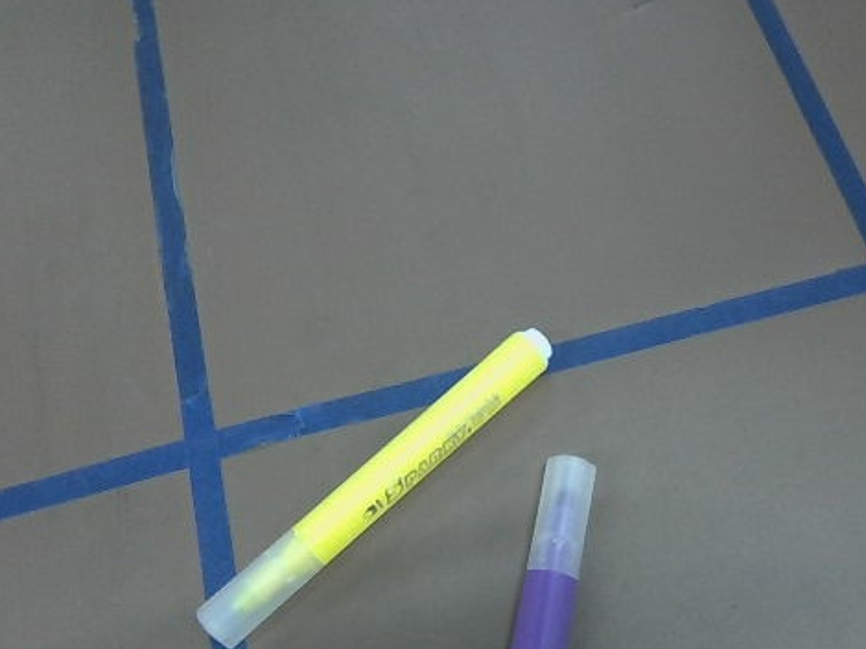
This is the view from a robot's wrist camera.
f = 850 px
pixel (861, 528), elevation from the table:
0.00 m.
